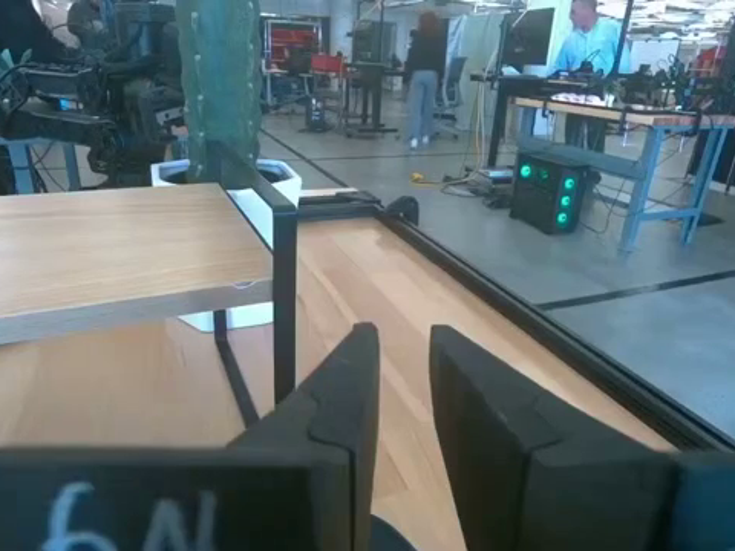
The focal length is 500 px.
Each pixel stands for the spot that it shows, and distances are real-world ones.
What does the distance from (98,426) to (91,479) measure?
1.186 ft

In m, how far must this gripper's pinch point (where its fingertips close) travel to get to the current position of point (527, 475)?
0.050

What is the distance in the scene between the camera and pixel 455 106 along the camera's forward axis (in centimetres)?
472.8

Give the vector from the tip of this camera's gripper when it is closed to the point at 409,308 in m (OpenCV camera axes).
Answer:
(0.035, 0.016, 0.410)

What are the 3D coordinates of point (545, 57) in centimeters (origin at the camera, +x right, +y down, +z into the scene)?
(153.5, -188.2, 428.6)

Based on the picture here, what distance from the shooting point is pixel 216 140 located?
44.3cm

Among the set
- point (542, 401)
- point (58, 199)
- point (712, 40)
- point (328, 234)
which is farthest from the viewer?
point (712, 40)

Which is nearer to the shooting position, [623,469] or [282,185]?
[623,469]

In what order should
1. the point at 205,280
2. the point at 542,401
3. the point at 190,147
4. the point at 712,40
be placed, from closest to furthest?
the point at 542,401, the point at 205,280, the point at 190,147, the point at 712,40

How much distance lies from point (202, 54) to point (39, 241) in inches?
9.11

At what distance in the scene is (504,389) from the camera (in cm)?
7.8

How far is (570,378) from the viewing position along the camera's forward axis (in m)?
0.415

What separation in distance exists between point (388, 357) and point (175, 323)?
0.208 meters

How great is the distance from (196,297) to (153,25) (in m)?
0.497

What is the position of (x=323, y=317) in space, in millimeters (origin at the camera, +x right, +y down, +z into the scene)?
(-44, 42, 494)

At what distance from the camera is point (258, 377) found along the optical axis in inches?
15.80

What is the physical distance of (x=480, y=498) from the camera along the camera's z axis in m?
0.077

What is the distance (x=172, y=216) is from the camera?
0.315 meters

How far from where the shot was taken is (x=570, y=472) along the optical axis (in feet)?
0.179

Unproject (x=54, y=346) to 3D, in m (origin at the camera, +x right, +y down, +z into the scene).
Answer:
(-0.274, 0.062, 0.427)

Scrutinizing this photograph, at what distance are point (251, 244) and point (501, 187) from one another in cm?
415.3

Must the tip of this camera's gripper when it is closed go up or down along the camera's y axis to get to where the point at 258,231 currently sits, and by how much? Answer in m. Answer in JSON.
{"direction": "up", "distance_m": 0.044}

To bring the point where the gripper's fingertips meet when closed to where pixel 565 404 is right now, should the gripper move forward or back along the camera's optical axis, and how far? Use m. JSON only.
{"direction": "back", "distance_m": 0.036}

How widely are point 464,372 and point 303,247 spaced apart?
598mm

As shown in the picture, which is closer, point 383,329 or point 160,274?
point 160,274

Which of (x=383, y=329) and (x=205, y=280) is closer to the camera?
(x=205, y=280)

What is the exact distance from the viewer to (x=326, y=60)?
170.77 inches
